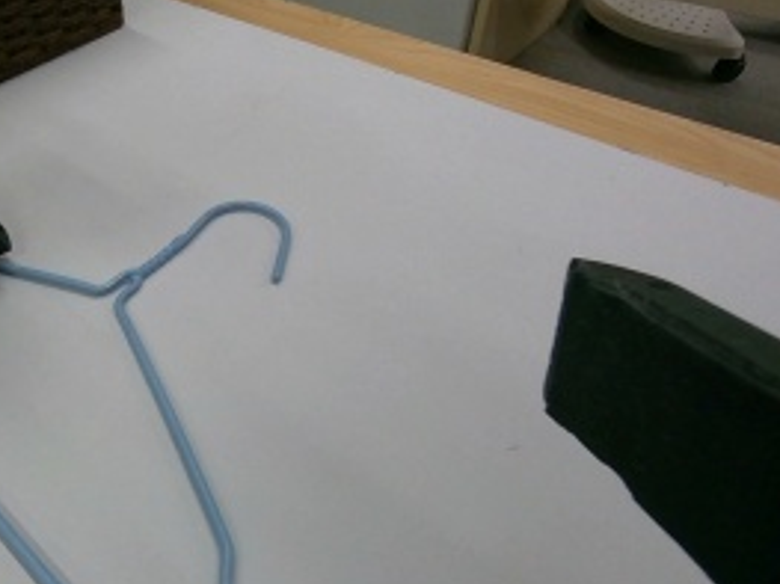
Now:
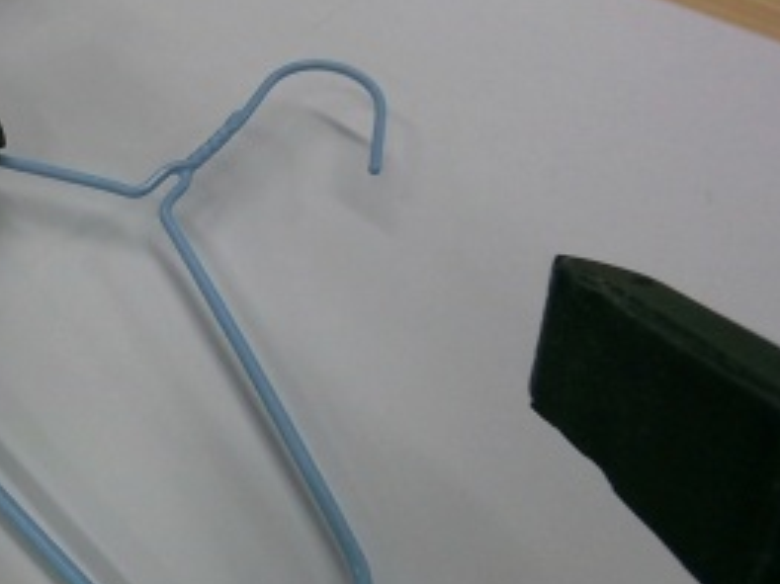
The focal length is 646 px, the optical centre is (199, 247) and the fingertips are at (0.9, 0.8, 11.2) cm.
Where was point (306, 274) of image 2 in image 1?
[228, 352]
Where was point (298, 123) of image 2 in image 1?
[223, 244]
